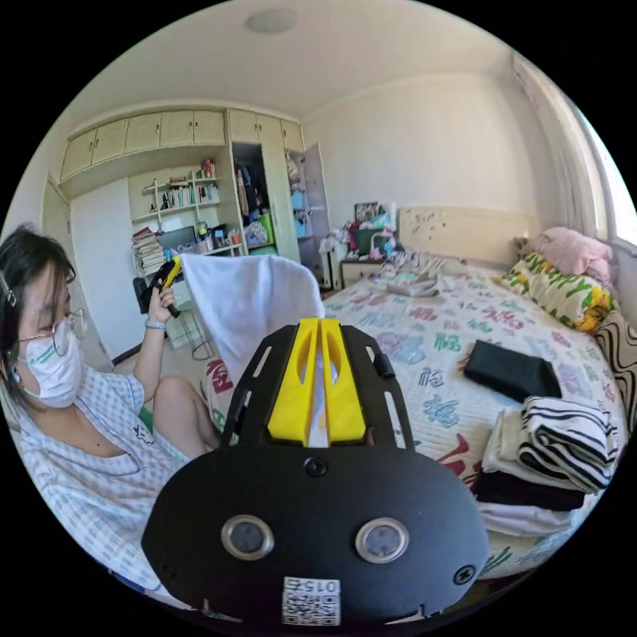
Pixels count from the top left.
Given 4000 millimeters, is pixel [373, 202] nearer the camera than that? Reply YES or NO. YES
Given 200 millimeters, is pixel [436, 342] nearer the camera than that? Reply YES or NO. NO
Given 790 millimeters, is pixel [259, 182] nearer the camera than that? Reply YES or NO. NO
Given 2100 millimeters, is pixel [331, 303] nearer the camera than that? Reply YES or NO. YES
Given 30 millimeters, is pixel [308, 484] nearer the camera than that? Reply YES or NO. NO
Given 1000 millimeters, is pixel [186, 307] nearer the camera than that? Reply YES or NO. NO
